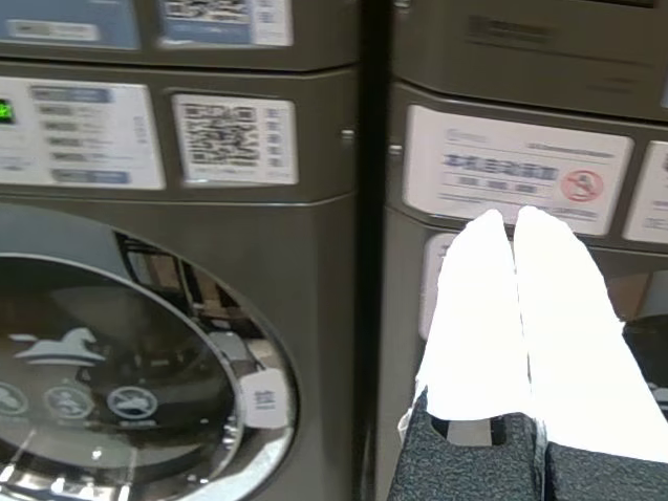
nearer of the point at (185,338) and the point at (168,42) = the point at (168,42)
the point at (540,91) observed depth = 535mm
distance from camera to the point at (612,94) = 522mm
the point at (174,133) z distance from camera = 635mm
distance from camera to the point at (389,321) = 750mm
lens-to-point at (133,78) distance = 603mm
